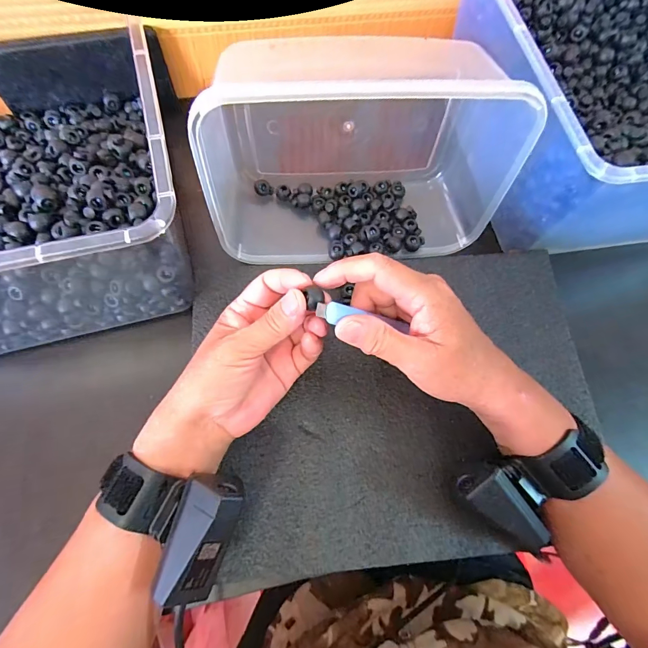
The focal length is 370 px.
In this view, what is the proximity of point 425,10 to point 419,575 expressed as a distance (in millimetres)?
585

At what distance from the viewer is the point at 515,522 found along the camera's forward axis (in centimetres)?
25.1

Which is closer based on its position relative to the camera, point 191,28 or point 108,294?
point 108,294

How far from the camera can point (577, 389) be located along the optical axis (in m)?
0.317

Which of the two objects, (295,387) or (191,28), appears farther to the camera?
(191,28)

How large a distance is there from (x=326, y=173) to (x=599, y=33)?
29.6cm

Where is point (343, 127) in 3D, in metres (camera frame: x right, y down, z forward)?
(0.018, -0.178, 0.334)

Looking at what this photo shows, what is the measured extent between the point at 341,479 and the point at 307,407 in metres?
0.061

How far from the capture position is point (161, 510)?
0.226m

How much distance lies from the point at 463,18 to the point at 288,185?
24.3 cm

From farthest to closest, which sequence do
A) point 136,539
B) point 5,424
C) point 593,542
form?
point 5,424, point 593,542, point 136,539

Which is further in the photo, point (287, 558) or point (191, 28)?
point (191, 28)

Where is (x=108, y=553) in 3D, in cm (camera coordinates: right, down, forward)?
(-12.7, 13.5, 21.7)

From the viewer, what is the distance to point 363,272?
226 mm

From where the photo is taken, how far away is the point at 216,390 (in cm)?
23.2

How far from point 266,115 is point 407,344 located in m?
0.237

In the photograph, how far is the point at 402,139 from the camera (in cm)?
35.1

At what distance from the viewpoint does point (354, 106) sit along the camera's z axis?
31.9 centimetres

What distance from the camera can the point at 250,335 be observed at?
9.28 inches

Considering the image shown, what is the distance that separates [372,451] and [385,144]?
28.0cm

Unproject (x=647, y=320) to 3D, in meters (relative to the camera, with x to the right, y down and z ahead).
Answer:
(0.324, -0.003, 0.370)

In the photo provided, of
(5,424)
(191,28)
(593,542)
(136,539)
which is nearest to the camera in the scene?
(136,539)

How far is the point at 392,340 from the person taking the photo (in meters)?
0.229
